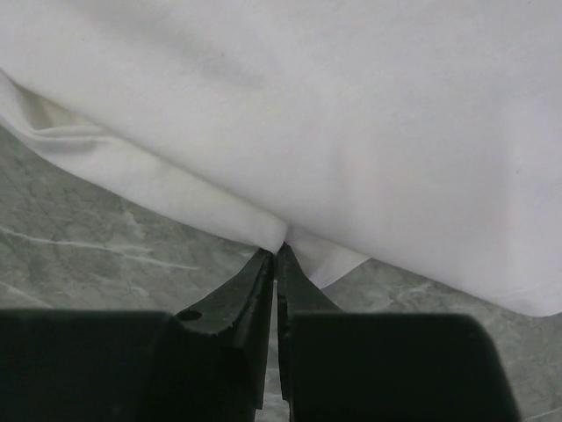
### What's the as-the-crow-flies distance from the surface at (218, 300) to the surface at (206, 57)? In inches, please. Number only.
3

### Looking at this photo, what's the depth of the surface at (180, 125)? In inches, please. Number only.
5

### Between the surface at (393, 282) and the surface at (206, 57), which is at greater depth?
surface at (393, 282)

### What's the camera's distance to the surface at (212, 52)? In inches, please. Number only.
5

### Depth comparison between the surface at (342, 127) and the surface at (218, 300): which is farther?
surface at (342, 127)

### i need the depth for the surface at (496, 147)
In inches, please. Number only.
5

